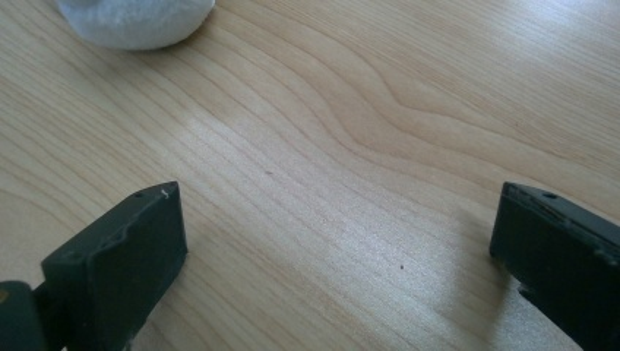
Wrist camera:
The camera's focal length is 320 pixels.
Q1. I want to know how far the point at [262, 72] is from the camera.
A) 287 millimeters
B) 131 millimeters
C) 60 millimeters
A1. B) 131 millimeters

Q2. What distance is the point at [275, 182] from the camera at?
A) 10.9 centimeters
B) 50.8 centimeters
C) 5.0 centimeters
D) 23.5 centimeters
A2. A) 10.9 centimeters

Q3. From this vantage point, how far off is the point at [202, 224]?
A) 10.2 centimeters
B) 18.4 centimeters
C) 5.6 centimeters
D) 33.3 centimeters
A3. A) 10.2 centimeters

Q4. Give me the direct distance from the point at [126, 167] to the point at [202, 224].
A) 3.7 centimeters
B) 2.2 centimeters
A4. A) 3.7 centimeters

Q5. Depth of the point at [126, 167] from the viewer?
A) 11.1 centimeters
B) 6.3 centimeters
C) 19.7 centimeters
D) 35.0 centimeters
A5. A) 11.1 centimeters

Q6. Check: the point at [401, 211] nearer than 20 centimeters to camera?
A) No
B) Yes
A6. B) Yes

